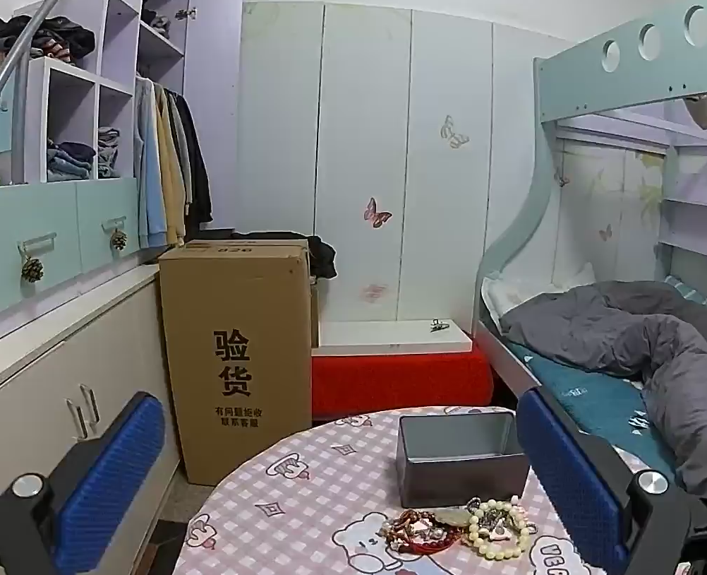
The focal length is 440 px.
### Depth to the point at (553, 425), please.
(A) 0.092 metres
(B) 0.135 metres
A

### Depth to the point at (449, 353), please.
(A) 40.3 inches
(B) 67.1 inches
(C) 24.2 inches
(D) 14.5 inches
B

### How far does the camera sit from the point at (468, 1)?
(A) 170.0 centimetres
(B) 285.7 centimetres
A

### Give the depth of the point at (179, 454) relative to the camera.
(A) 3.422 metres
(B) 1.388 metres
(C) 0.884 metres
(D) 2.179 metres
B

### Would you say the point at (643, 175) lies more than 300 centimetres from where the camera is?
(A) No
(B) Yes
A

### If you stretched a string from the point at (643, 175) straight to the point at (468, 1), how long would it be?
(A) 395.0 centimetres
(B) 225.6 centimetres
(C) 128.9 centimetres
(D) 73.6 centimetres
C

